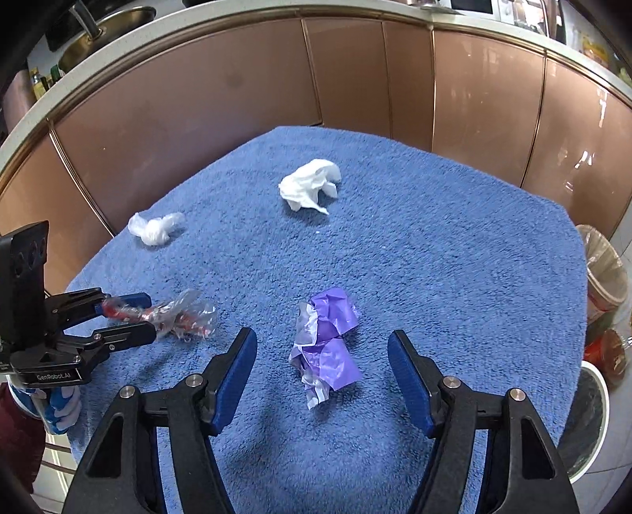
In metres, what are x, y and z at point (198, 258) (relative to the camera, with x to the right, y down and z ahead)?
(-0.130, -0.011, 0.234)

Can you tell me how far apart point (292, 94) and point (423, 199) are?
0.441 meters

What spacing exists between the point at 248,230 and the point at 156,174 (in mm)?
323

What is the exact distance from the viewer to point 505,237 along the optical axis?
184mm

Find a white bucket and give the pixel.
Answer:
(589, 419)

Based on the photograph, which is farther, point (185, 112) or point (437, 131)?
point (437, 131)

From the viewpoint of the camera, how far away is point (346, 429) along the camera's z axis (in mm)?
120

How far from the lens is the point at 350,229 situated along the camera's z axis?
22.1 cm

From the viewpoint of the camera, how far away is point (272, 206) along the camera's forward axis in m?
0.265

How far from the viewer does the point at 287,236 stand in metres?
0.230

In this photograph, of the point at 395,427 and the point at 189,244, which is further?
the point at 189,244

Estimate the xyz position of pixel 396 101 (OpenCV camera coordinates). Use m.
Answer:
(0.255, -0.569, 0.658)

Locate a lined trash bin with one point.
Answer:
(604,273)

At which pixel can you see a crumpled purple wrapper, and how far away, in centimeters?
(326, 344), 12.6 centimeters

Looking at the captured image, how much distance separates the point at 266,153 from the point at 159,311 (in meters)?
0.315

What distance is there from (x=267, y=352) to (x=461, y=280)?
0.155 m

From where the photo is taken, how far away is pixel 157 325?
0.150 m

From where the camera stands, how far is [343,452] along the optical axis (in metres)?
0.111

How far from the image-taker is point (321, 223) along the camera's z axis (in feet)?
0.763

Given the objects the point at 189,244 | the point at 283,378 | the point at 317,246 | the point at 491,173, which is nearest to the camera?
the point at 283,378
